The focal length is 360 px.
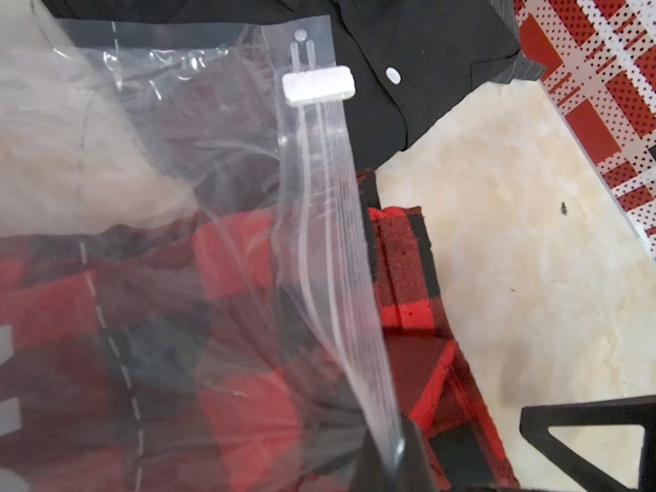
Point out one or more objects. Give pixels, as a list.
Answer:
- vacuum bag (178,139)

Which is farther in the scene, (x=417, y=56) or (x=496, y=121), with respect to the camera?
(x=496, y=121)

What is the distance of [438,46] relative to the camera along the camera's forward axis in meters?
0.255

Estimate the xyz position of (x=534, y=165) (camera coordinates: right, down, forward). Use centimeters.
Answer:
(18.2, -6.7, 29.4)

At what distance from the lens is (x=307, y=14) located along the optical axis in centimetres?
22.8

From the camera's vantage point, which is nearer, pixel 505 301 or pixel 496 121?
pixel 505 301

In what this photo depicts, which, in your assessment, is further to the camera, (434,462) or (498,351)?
(498,351)

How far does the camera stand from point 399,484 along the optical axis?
0.236 feet

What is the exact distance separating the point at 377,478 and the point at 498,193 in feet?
0.820

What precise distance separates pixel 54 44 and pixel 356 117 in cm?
16.2

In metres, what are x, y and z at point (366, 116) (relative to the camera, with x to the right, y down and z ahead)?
(0.026, -0.077, 0.227)

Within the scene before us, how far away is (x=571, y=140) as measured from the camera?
0.319 meters

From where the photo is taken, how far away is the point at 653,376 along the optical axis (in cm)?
26.1

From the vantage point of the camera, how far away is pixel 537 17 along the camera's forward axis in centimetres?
37.9

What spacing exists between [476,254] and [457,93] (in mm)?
111

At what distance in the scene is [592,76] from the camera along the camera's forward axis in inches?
13.93

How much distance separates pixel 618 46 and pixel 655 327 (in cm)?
26.4

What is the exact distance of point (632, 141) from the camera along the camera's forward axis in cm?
34.4
